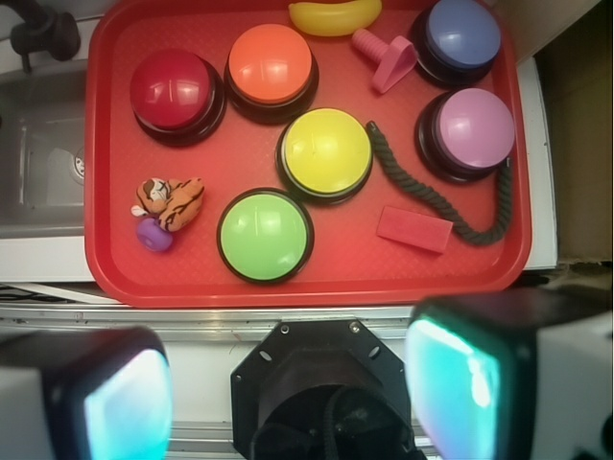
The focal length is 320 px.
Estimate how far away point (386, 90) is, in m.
0.287
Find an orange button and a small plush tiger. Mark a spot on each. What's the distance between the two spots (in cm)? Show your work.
Orange button: pixel (271, 64), depth ≈ 25.6 cm
Small plush tiger: pixel (174, 198), depth ≈ 26.5 cm
Gap in the image plane ≈ 13.7 cm
Depth gap = 26.5 - 25.6 = 0.9 cm
Total distance = sqrt(gap in the image plane^2 + depth gap^2) = sqrt(13.7^2 + 0.9^2) = 13.7 cm
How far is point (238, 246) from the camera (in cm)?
25.9
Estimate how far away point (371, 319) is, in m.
0.280
